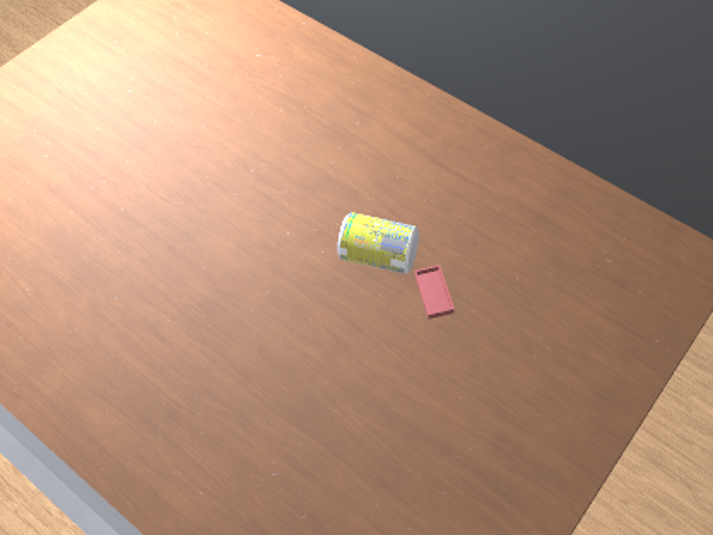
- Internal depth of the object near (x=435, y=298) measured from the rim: 11mm
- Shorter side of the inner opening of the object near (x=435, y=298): 35mm
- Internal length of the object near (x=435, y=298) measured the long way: 74mm
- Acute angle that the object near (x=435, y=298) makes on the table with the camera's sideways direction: 77°
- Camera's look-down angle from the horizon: 58°
